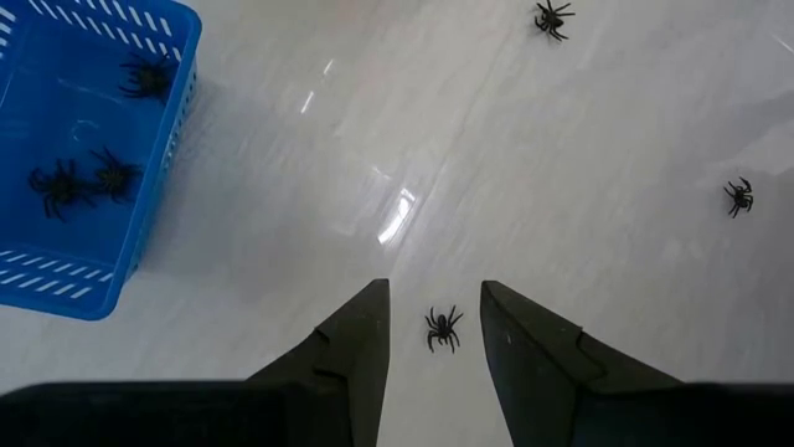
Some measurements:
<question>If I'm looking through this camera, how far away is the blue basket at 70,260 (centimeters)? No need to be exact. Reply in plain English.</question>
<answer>22 cm from the camera.</answer>
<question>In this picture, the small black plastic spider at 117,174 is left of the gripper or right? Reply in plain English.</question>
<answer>The small black plastic spider at 117,174? left.</answer>
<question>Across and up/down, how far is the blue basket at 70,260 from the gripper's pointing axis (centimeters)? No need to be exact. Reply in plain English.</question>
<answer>Go 20 cm left and 4 cm down.</answer>
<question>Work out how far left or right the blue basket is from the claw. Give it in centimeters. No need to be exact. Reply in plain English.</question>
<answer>Best guess: 20 cm left.</answer>
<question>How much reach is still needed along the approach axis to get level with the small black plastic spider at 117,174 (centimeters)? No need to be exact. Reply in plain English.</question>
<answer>13 cm forward.</answer>
